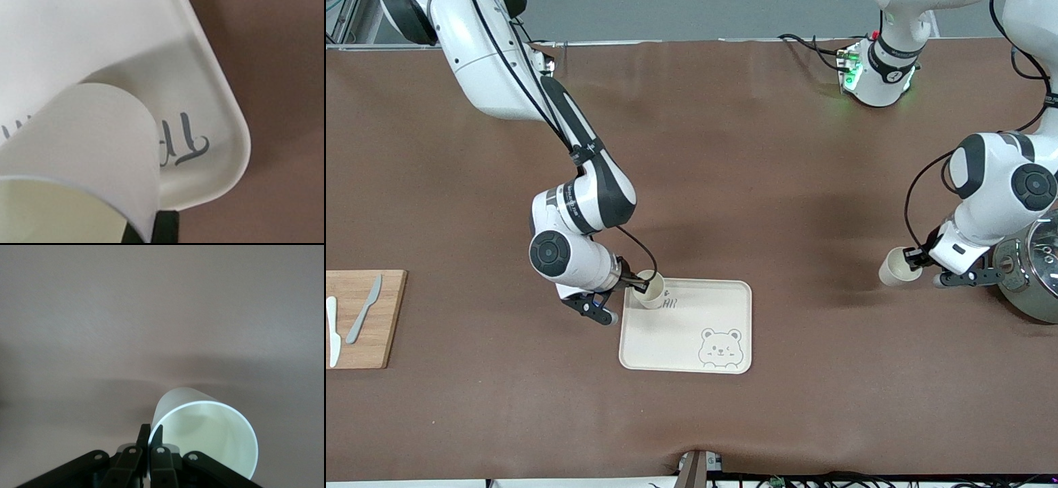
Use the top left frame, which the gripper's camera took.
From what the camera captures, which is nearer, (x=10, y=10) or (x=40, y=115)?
(x=40, y=115)

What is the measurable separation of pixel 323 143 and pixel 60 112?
12.2cm

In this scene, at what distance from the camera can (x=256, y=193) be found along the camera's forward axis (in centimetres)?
22.7

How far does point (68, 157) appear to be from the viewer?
136 mm

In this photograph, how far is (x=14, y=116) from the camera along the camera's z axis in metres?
0.230

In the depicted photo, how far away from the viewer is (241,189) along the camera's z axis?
227 mm

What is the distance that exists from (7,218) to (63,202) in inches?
1.11

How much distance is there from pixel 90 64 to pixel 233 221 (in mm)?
110

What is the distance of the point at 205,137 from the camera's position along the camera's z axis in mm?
214

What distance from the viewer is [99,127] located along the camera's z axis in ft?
0.523

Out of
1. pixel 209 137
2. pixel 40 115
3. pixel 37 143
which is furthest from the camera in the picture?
pixel 209 137

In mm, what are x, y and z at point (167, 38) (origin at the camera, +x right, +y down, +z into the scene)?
(2, -38, 197)

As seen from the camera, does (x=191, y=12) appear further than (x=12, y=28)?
No

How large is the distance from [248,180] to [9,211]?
112mm

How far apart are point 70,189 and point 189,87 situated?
0.235 feet

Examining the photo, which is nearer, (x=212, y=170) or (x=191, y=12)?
(x=191, y=12)

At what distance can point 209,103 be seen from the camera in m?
0.207

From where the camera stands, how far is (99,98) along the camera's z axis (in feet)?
0.609

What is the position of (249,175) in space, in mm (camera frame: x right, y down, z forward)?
(44, 26, 223)

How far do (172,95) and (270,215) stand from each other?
8.3 cm

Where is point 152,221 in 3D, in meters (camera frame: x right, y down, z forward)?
(-0.003, 0.033, 0.152)

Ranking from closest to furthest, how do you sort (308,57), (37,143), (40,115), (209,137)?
1. (37,143)
2. (40,115)
3. (308,57)
4. (209,137)

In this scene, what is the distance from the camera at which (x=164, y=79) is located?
206mm
